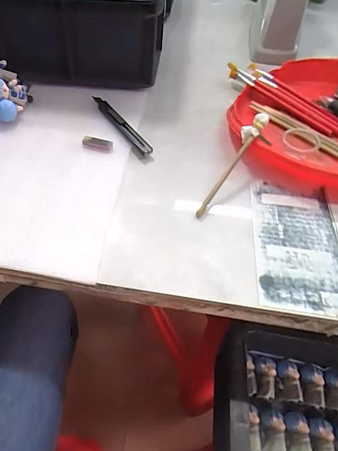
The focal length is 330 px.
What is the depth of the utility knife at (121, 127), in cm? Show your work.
Edge pixels: (92, 96), (150, 154)
Actual span parallel to the image plane ≈ 10.5 cm
Span in pixels = √((150 - 92)² + (154 - 96)²) = 82 px
Distance = focal length × actual span / span in pixels = 330 × 10.5 / 82 = 42.3 cm
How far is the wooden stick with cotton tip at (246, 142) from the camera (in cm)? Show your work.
Edge pixels: (267, 113), (195, 215)
Actual span parallel to the image plane ≈ 13.4 cm
Span in pixels = √((267 - 195)² + (215 - 113)²) = 125 px
Distance = focal length × actual span / span in pixels = 330 × 13.4 / 125 = 35.4 cm
